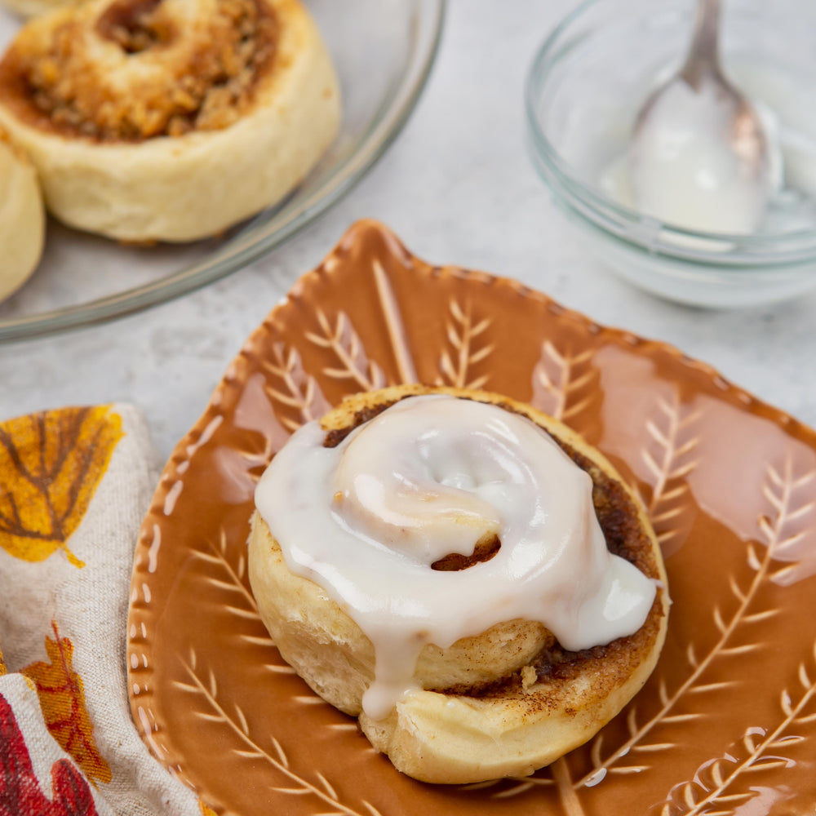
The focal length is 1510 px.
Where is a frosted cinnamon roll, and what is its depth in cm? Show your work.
Location: (458, 578)
Opposite edges: (275, 458), (631, 696)
Size in pixels = sqrt((631 - 275)**2 + (696 - 458)**2) = 428 px
Actual size ~ 8.0 cm
Depth = focal length * actual size / size in pixels = 1510 * 8.0 / 428 = 28.2 cm
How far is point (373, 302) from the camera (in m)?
0.339
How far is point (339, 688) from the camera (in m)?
0.287
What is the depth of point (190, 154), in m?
0.375
